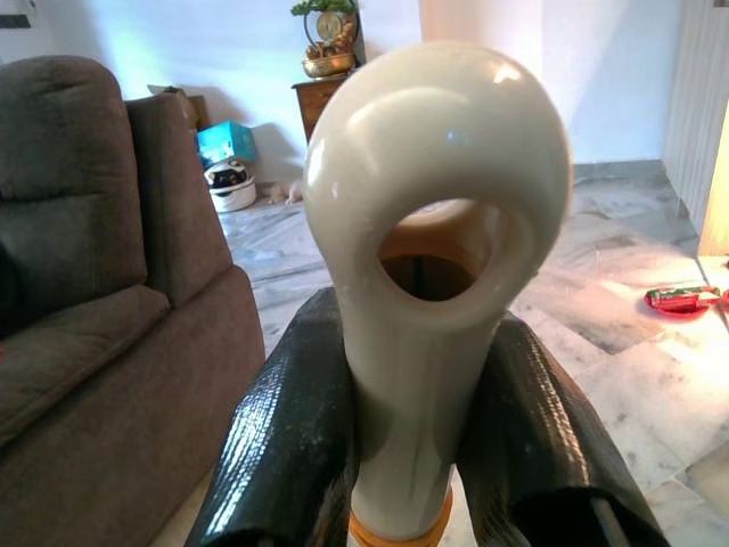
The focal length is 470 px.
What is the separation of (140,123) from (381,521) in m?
0.912

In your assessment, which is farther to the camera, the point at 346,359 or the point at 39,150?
the point at 39,150

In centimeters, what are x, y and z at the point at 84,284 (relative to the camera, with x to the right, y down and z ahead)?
(-48.5, 2.3, 79.4)

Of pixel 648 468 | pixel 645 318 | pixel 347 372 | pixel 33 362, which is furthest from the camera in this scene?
pixel 645 318

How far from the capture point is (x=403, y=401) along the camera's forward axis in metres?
0.066

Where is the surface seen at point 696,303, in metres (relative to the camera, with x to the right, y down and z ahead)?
(0.916, 0.092, 1.290)

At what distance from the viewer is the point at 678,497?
841 millimetres

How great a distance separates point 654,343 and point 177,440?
1179mm

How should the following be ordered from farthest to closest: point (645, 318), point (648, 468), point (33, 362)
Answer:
point (645, 318), point (648, 468), point (33, 362)

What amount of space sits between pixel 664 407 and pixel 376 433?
3.960ft

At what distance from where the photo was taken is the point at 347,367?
68 millimetres

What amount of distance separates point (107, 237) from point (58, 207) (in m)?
0.092

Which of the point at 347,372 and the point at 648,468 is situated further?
the point at 648,468

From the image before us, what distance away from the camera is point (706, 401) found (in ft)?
3.381

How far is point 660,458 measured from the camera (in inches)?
36.31

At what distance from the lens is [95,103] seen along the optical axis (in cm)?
78.4

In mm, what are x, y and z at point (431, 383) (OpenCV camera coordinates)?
(9, 15, 63)

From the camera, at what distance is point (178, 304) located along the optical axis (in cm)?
87.3

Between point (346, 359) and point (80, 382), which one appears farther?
point (80, 382)

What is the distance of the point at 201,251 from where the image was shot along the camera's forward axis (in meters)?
0.919

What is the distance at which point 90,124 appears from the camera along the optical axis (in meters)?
0.777

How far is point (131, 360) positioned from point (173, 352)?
7.6cm

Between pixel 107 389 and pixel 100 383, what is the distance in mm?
14
